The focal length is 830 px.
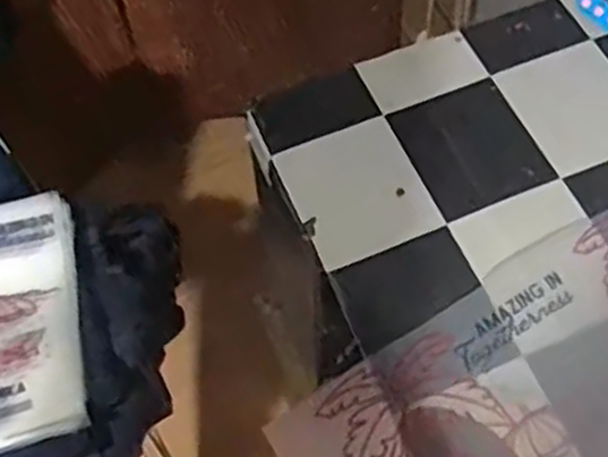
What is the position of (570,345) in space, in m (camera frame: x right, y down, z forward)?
(0.234, 0.101, 0.740)

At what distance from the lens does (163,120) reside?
5.763ft

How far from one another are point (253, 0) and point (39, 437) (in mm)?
910

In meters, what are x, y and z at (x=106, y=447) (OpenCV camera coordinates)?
(-0.233, 0.256, 1.015)

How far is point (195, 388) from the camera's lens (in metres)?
1.59

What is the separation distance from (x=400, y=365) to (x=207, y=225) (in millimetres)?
1135

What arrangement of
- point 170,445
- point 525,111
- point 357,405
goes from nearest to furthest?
point 357,405 → point 525,111 → point 170,445

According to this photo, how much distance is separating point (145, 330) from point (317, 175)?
0.39 meters

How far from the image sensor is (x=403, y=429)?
706mm

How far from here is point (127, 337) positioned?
3.425 feet

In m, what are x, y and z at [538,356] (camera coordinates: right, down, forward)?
(0.205, 0.110, 0.735)

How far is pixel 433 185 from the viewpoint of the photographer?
0.82 m

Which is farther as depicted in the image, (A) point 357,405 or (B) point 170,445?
(B) point 170,445

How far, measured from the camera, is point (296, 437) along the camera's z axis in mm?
709

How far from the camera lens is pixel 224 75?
169.2 centimetres

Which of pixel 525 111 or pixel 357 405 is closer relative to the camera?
pixel 357 405

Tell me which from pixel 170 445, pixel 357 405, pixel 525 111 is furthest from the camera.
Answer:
pixel 170 445

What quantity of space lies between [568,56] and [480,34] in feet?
0.32

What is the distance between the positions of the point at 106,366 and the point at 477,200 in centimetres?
48.9

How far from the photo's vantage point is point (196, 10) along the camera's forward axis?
1548 mm

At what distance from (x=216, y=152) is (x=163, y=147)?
0.411 feet

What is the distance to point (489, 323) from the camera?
2.452ft
